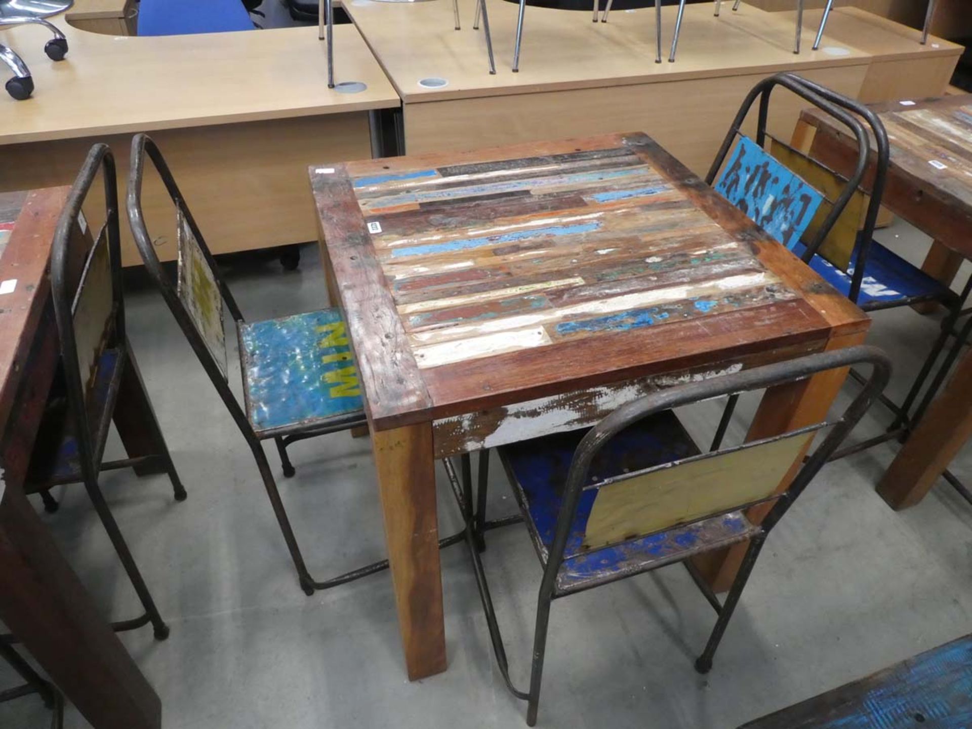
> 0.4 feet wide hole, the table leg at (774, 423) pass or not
yes
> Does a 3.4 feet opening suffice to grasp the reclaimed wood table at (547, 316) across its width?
yes
